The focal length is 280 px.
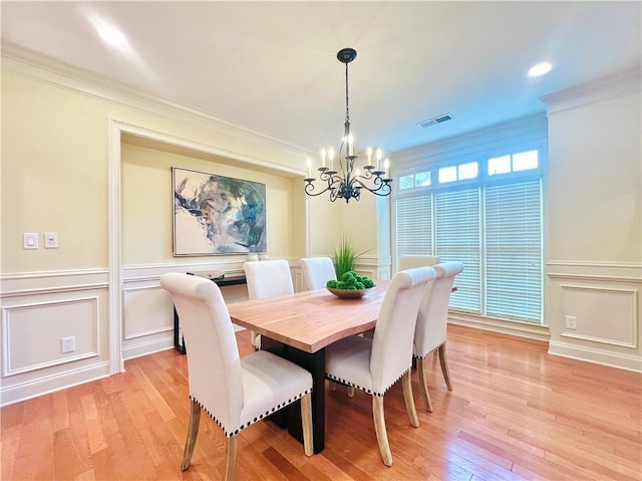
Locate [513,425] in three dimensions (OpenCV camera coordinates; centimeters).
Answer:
(120, 115, 173)

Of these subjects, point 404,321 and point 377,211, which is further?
point 377,211

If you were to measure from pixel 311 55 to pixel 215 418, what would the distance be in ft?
7.79

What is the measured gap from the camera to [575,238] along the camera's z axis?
8.79ft

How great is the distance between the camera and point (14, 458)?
1.49 m

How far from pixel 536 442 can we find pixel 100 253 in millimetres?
3408

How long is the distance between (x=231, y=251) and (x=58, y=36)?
236 centimetres

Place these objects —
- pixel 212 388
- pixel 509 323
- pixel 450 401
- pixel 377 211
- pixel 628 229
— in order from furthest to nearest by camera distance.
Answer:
pixel 377 211 > pixel 509 323 > pixel 628 229 > pixel 450 401 > pixel 212 388

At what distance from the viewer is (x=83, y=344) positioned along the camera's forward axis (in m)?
2.32

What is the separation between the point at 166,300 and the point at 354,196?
240cm

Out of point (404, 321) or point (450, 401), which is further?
point (450, 401)

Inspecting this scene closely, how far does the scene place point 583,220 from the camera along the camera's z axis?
2633 mm

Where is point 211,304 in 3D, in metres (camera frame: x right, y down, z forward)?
(-0.45, 0.26, 1.12)

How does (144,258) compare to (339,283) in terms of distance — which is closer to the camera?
(339,283)

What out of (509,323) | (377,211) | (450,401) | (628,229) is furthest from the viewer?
(377,211)

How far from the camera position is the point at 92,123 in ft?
7.72

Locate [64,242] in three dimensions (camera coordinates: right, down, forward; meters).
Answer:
(-2.07, 0.02, 2.23)

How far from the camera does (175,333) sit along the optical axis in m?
3.07

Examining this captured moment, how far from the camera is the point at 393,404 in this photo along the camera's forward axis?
1996 mm

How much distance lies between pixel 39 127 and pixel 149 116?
81 cm

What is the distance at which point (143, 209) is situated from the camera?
2.93 m

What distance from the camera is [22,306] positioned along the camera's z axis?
2.06 metres

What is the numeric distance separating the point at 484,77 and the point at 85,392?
13.6 feet
